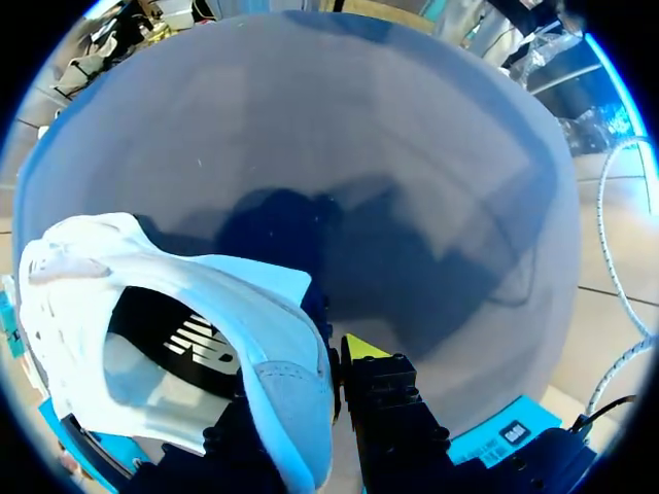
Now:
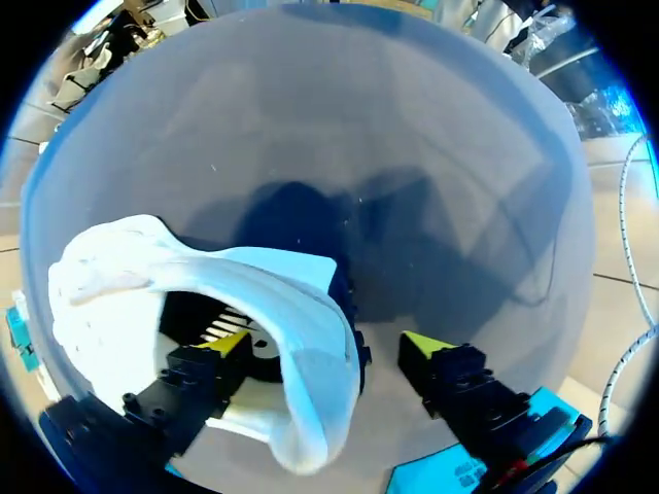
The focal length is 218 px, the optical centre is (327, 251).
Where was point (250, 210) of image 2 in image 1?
[232, 210]
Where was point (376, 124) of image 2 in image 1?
[358, 127]
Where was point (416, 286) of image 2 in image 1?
[393, 287]
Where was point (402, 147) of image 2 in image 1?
[383, 151]
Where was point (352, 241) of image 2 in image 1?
[330, 242]
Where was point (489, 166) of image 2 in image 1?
[471, 170]
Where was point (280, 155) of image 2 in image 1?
[263, 157]
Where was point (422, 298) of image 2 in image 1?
[400, 299]
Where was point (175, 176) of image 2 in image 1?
[161, 175]
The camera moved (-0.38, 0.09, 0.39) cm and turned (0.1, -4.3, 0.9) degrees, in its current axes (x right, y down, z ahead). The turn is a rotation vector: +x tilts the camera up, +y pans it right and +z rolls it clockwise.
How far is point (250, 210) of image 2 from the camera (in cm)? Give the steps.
In image 1: (232, 210)
Lens distortion: too large to triangulate
Estimated depth ≈ 14.9 cm
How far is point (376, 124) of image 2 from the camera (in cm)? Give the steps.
In image 1: (358, 127)
Lens distortion: too large to triangulate
Estimated depth ≈ 15.1 cm
